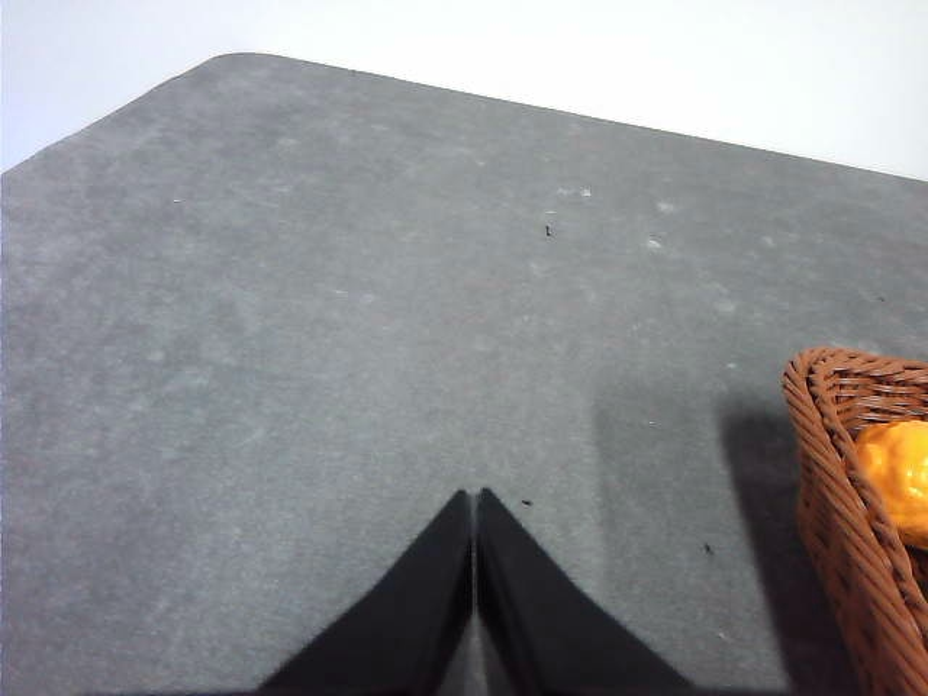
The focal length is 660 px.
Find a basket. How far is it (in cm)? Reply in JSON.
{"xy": [872, 561], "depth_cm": 19.1}
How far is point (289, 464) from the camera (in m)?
0.268
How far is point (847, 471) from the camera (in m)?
0.219
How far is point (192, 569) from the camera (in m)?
0.226
